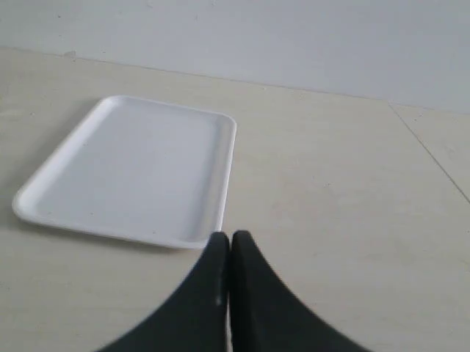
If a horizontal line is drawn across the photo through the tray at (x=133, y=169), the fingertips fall below it.
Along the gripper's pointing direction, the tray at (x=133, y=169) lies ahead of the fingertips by 28.5 cm.
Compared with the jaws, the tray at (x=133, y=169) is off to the left.
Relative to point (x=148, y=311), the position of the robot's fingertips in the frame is higher.
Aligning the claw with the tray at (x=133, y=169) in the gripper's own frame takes 11.1 cm to the left and 8.3 cm down.
